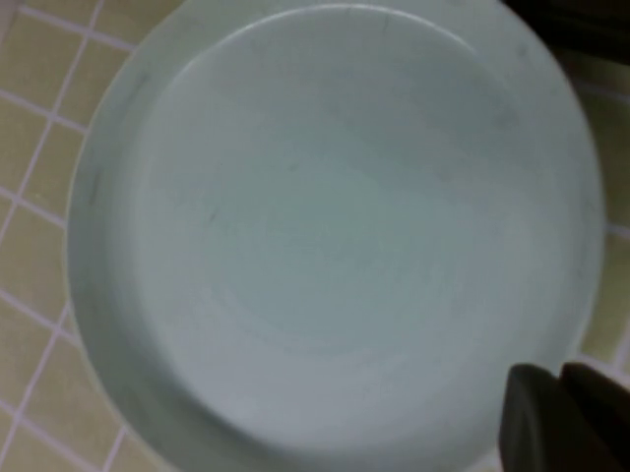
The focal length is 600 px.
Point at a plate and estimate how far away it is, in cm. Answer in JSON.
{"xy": [336, 206], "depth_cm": 22.3}
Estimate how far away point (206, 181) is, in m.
0.242
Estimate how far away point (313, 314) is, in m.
0.219
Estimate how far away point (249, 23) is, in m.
0.248
